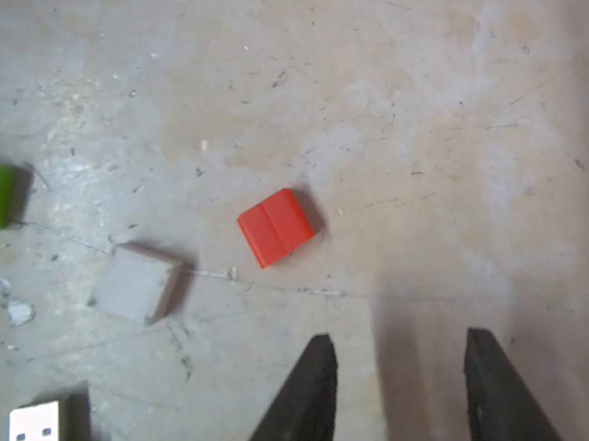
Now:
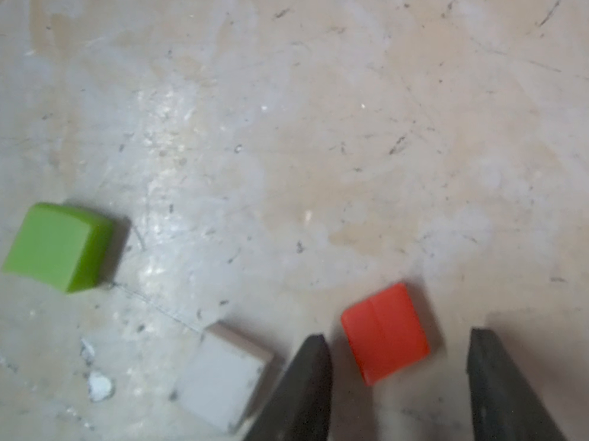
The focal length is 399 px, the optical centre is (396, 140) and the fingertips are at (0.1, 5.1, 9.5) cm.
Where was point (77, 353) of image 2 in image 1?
out of view
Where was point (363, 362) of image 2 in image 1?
[259, 252]
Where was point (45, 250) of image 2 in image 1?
out of view
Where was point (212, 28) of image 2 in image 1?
out of view
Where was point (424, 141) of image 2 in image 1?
[302, 74]
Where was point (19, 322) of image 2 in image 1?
out of view
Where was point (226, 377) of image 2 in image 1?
[139, 281]
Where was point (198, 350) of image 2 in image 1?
[110, 263]
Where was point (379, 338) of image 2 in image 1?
[271, 234]
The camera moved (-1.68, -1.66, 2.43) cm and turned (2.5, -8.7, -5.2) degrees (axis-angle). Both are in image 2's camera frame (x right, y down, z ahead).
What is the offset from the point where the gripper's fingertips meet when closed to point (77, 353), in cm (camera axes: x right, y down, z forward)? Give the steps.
In image 1: out of view, so can't triangulate
Estimated depth ≈ 10.1 cm
Right of the camera ≈ -8.1 cm
Down from the camera ≈ 5.1 cm
Offset = (right, down, depth) - fingertips = (-8.1, 5.1, 10.1) - (0.1, 5.1, 9.5) = (-8.2, 0.0, 0.6) cm
If I closed now, would that point be between the fingertips? no
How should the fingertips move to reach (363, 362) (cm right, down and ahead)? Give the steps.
In image 1: (259, 252)
Lens distortion: small
Without the rotation = (259, 252) rotated by (-2.5, 8.7, 5.2) degrees = (313, 256)
Shift in y = 256 - 362 = -106 px
Pixels from centre = 256 - 140 = 116 px
Depth = (focal length * move down - pixels from centre * move ahead) / shift = (399 * (-1.66) - 116 * 2.43) / (-106) = (-662.34 - 281.88) / (-106) = -944.22 / (-106) = 8.9 cm
Right of the camera ≈ -0.7 cm
Down from the camera ≈ 4.7 cm
Offset = (right, down, depth) - fingertips = (-0.7, 4.7, 8.9) - (0.1, 5.1, 9.5) = (-0.8, -0.4, -0.6) cm
If I closed now, would that point be between the fingertips? yes
